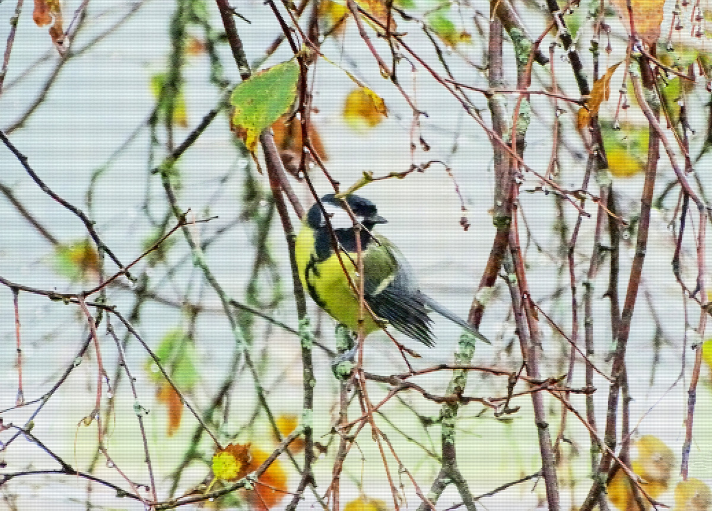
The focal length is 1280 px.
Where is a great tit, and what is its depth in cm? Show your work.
Pixel: (377, 272)
Endpoints: (305, 216), (488, 343)
Apparent size = sqrt((488 - 305)^2 + (343 - 216)^2) = 223 px
Real size ≈ 11.5 cm
Distance from the camera = focal length * real size / apparent size = 1280 * 11.5 / 223 = 66.0 cm
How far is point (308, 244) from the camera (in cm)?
65.8
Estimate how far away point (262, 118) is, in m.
0.424
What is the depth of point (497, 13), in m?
0.548
